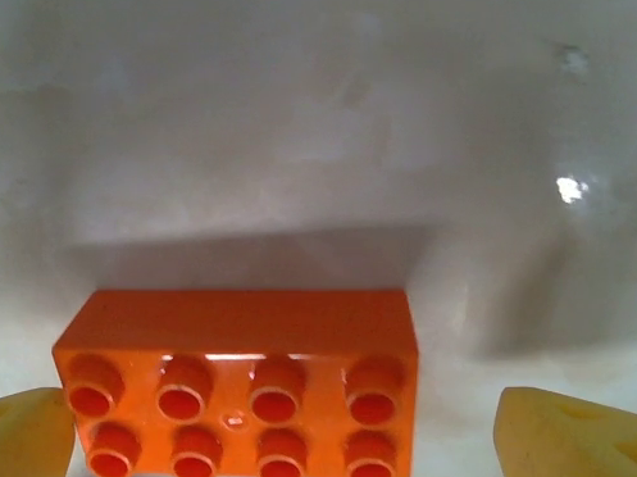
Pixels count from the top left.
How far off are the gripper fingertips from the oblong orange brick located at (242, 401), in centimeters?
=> Estimated at 0.9 cm.
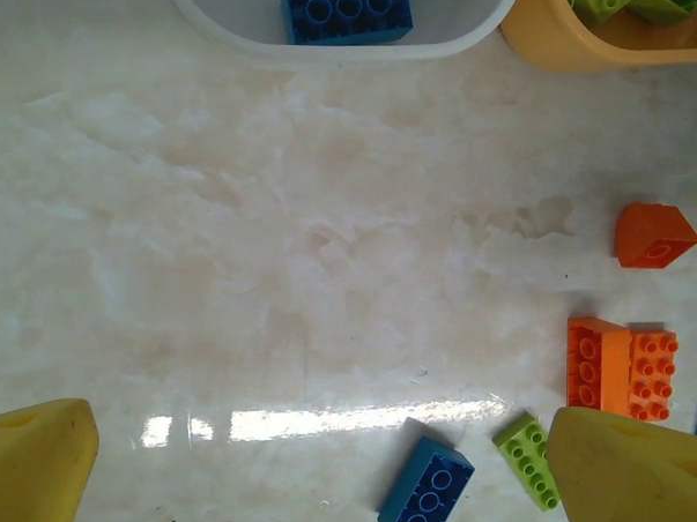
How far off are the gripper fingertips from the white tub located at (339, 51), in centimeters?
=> Estimated at 15.9 cm.
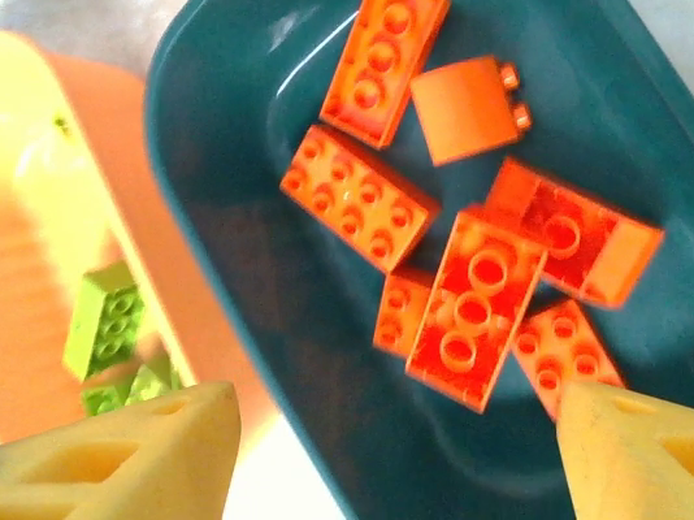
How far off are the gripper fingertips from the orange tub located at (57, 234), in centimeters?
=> Estimated at 31.4 cm.
